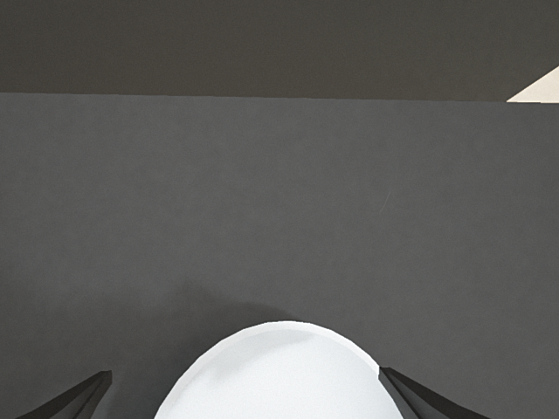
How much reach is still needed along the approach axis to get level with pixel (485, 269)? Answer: 9.8 centimeters
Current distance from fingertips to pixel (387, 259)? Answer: 11.4 centimeters
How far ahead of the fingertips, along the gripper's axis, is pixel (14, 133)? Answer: 4.5 centimeters
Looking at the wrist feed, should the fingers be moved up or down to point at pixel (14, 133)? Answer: up
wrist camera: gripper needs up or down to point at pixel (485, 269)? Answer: up
